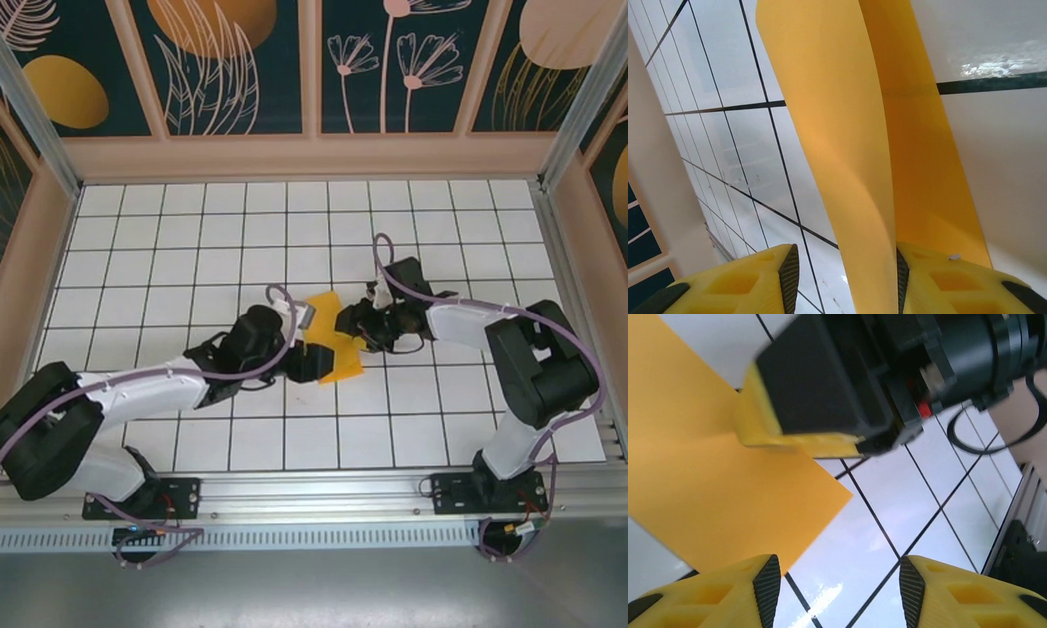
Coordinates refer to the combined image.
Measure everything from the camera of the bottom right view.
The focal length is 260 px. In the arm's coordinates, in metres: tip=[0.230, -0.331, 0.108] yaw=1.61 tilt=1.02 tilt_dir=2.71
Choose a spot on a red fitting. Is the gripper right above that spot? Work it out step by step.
Red fitting: at (925, 411)
Where the gripper would land: (749, 573)
Offset right in the image: about 0.031 m
Offset up in the image: about 0.067 m
Image right, in the arm's axes = (cos(yaw), sin(yaw)) = (cos(1.61), sin(1.61)) = (-0.039, 0.999)
Image up, in the arm's axes = (-sin(yaw), cos(yaw)) = (-0.999, -0.039)
Move = offset right * image right + offset up * image up = 0.031 * (-0.039, 0.999) + 0.067 * (-0.999, -0.039) = (-0.068, 0.028) m
Goal = tip + move = (0.230, -0.331) + (-0.068, 0.028) = (0.162, -0.303) m
Length of the move = sqrt((-0.068)^2 + 0.028^2) = 0.074 m
Lined up (within 0.02 m)? 0.074 >= 0.02, so no
